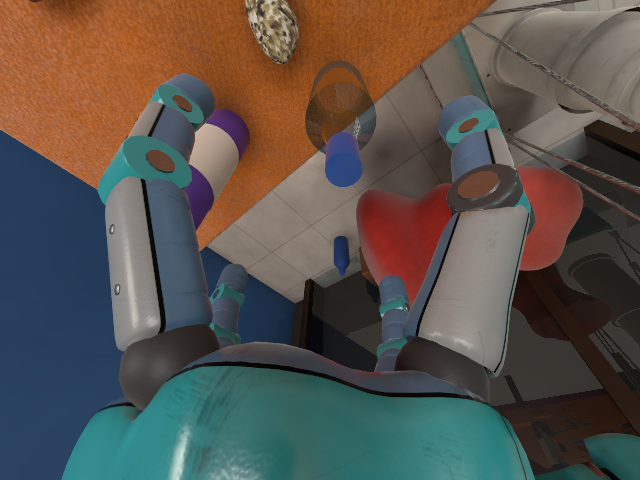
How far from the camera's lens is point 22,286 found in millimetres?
913

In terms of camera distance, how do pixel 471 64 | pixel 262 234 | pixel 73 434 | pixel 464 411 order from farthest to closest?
pixel 262 234 → pixel 73 434 → pixel 471 64 → pixel 464 411

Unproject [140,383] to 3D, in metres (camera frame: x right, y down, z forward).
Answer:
(-0.028, 0.022, 0.040)

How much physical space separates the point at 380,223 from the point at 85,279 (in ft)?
3.98

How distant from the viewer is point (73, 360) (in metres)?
0.92

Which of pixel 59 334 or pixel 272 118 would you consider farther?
pixel 59 334

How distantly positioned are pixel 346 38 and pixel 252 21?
0.11 meters

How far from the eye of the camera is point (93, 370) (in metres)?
0.95

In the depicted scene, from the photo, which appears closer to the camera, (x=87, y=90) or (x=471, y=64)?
(x=87, y=90)

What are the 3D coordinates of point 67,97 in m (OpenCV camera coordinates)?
(-0.370, -0.209, 0.375)

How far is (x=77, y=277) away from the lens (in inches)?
41.09

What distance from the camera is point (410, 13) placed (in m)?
0.30

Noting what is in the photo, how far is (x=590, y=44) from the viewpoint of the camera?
47.6 cm

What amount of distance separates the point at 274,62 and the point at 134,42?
0.18 m

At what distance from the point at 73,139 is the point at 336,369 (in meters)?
0.58

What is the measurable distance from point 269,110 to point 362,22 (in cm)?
16.0

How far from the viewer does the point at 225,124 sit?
0.34 m

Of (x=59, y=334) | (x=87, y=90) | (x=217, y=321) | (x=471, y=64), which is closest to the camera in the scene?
(x=217, y=321)

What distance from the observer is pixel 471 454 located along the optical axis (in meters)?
0.03

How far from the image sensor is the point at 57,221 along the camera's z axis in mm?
1083

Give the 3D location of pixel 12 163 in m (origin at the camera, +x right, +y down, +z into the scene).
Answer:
(-1.275, -0.317, 1.061)

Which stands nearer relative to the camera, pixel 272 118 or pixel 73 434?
pixel 272 118

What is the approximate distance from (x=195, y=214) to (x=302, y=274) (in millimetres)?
1539
